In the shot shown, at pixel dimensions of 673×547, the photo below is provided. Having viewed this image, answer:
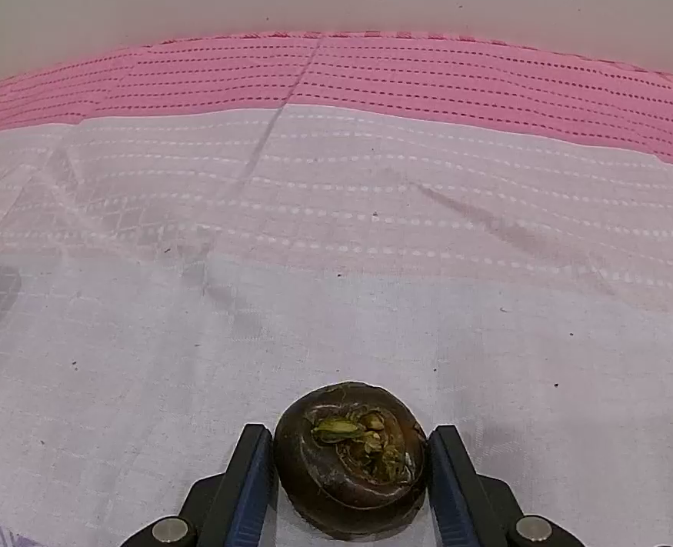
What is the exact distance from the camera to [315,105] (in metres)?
0.264

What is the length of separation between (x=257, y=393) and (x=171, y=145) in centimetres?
16.6

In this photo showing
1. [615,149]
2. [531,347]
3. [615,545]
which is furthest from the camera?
[615,149]

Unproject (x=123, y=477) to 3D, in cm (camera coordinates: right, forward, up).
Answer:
(-6.0, 11.5, -5.6)

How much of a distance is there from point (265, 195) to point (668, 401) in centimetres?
17.7

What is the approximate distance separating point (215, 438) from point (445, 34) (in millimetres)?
357

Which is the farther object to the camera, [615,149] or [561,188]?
[615,149]

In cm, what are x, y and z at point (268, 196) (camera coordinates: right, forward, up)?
(-2.9, 20.3, 3.3)

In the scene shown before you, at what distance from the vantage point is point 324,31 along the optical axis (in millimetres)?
365

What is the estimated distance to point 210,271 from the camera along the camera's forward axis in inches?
6.70

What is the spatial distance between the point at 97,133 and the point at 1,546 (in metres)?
0.243

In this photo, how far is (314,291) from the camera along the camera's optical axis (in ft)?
0.533

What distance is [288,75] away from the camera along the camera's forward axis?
0.303m

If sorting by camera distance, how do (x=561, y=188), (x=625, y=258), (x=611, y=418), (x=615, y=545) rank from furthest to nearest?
(x=561, y=188)
(x=625, y=258)
(x=611, y=418)
(x=615, y=545)

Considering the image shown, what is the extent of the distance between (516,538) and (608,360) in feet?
0.306

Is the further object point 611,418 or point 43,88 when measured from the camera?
point 43,88

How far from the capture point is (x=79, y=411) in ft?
0.428

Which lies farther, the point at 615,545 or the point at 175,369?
the point at 175,369

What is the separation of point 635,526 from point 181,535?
0.383ft

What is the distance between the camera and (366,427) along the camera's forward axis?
0.350 feet

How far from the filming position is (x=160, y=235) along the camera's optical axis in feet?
0.615

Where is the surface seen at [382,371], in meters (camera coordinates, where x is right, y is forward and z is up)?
(0.014, 0.138, -0.029)

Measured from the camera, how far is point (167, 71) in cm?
32.9
